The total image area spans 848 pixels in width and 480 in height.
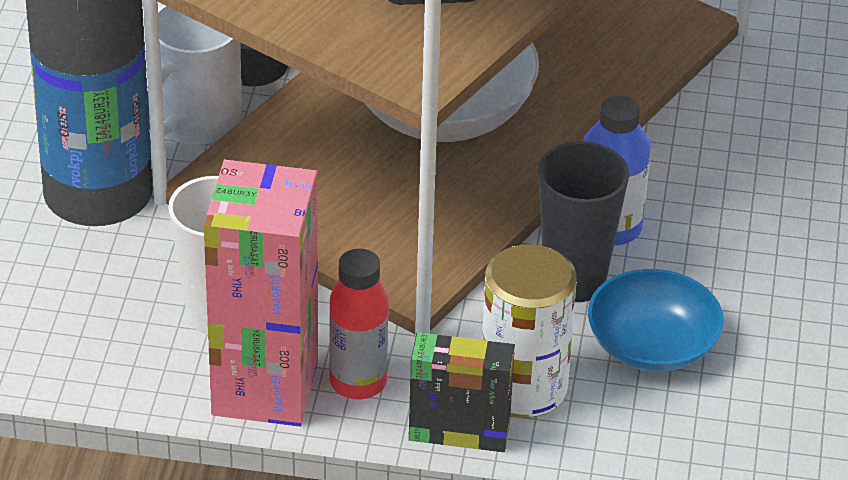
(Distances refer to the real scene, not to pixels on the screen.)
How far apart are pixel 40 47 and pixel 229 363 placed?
290 mm

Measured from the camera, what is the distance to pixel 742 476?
2.088m

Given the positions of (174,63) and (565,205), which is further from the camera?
(174,63)

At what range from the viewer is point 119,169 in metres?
2.236

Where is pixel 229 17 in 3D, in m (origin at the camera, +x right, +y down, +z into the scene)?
(-0.144, -0.165, 2.116)

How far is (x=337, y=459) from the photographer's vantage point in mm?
2096

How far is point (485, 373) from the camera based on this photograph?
2.046 meters

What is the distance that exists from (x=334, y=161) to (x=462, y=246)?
0.142 meters

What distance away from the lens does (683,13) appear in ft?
8.081

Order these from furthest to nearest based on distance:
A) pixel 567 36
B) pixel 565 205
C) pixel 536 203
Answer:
pixel 567 36
pixel 536 203
pixel 565 205

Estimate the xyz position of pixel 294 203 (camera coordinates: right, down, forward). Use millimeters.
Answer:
(-91, -26, 2007)

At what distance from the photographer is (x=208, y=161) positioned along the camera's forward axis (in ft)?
7.572

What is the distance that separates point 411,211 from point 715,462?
13.30 inches

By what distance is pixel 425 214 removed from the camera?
2090 mm

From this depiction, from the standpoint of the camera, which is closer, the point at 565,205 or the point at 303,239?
the point at 303,239

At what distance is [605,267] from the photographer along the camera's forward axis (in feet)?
7.227

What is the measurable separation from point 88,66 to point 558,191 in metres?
0.371
